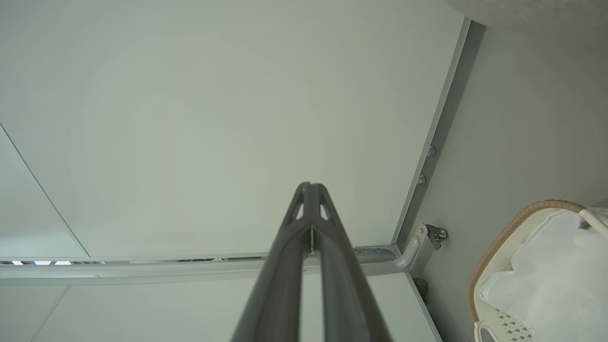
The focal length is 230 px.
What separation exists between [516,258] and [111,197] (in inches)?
38.62

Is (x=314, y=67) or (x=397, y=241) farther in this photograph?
(x=397, y=241)

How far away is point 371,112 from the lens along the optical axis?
623 millimetres

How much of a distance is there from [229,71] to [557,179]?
0.694 metres

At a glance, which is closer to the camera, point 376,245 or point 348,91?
point 348,91

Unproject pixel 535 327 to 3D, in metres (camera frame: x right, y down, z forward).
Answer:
(0.395, 0.268, 0.374)

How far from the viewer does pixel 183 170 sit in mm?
662

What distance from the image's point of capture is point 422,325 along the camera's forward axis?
656mm

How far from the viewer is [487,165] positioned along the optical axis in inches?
21.87

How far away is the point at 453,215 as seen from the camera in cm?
67.7

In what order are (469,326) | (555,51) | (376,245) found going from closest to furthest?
(555,51), (469,326), (376,245)

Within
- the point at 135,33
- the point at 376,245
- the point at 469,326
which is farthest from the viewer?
the point at 376,245

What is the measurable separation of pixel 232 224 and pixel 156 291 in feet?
0.973

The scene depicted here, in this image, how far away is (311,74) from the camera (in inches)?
22.19

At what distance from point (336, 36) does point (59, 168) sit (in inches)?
31.89

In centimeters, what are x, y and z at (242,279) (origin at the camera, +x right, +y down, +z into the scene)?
(-19.9, 35.5, 75.6)

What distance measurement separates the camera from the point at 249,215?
77.9 cm

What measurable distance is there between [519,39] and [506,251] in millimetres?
427

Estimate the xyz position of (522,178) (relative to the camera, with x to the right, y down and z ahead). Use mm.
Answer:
(451, 17, 468)

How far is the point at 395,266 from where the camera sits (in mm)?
784

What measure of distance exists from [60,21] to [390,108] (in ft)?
2.533

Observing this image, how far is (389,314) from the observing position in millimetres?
680
